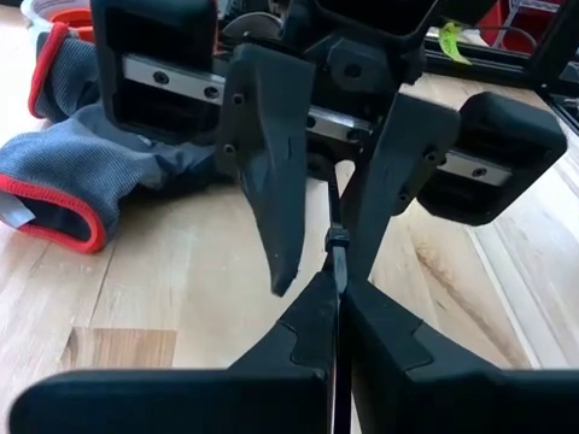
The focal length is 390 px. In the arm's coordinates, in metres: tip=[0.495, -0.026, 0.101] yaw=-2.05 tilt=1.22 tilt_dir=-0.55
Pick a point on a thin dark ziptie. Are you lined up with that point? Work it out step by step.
Thin dark ziptie: pixel (334, 246)
Spot straight below the gripper: (287, 424)
Offset right in the picture ≈ 0.001 m
Offset up in the picture ≈ 0.021 m
Picture right, in the arm's axes = (cos(yaw), sin(yaw)) = (cos(-2.05), sin(-2.05)) = (-0.461, -0.887)
Picture up, in the arm's axes = (-sin(yaw), cos(yaw)) = (0.887, -0.461)
Move = offset right × picture right + offset up × picture up = 0.001 × (-0.461, -0.887) + 0.021 × (0.887, -0.461) = (0.018, -0.011) m
New position = tip + move = (0.495, -0.026) + (0.018, -0.011) = (0.513, -0.037) m
Length of the move = √(0.018² + (-0.011)²) = 0.021 m
Lined up (within 0.02 m)? 0.021 ≥ 0.02, so no
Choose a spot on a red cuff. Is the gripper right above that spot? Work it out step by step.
Red cuff: pixel (44, 193)
Spot straight below the gripper: (287, 424)
Offset right in the picture ≈ -0.126 m
Offset up in the picture ≈ 0.076 m
Picture right, in the arm's axes = (cos(yaw), sin(yaw)) = (cos(-2.05), sin(-2.05)) = (-0.461, -0.887)
Picture up, in the arm's axes = (-sin(yaw), cos(yaw)) = (0.887, -0.461)
Move = offset right × picture right + offset up × picture up = -0.126 × (-0.461, -0.887) + 0.076 × (0.887, -0.461) = (0.125, 0.077) m
New position = tip + move = (0.495, -0.026) + (0.125, 0.077) = (0.620, 0.051) m
Length of the move = √(0.125² + 0.077²) = 0.147 m
Lined up (within 0.02 m)? 0.147 ≥ 0.02, so no
